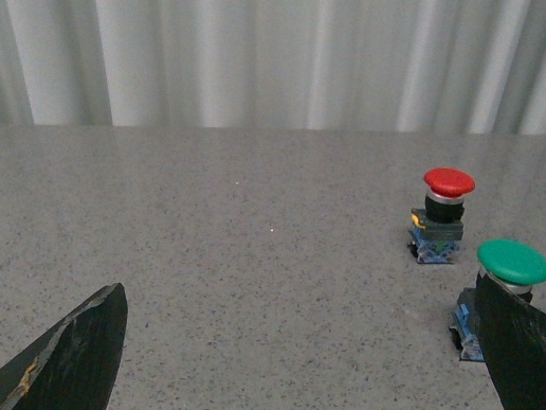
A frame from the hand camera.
Prompt: Need to know if point (424,152) is further from the camera than point (233,253).
Response: Yes.

Prompt: At what distance from the camera does point (534,381) appear?
Response: 8.2 cm.

Prompt: depth of point (508,278)
Response: 24.5 cm.

Prompt: In the actual world, point (424,346) is how far from point (233,253)?
Response: 17.0 cm.

Prompt: Point (508,278) is how far from point (350,147)?
Response: 38.1 cm.

